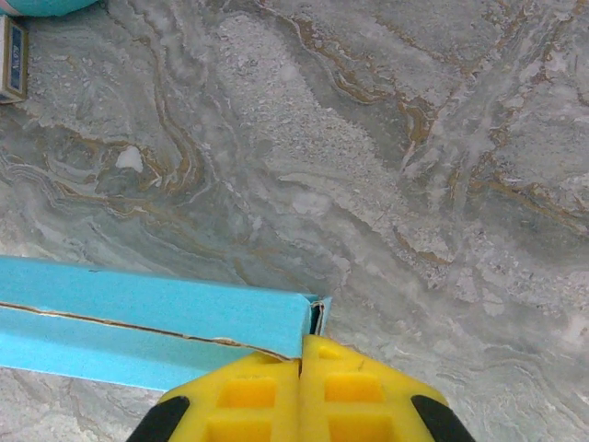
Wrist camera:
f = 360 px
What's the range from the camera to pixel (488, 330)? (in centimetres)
I'd estimate 21.0 cm.
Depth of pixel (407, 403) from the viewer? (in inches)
2.4 in from the camera.
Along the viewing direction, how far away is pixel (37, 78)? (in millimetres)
Looks like 275 mm.
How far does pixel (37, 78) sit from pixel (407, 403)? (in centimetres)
About 33.7 cm.
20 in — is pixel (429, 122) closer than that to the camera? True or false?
true
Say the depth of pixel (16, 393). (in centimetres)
Depth: 24.6 cm.
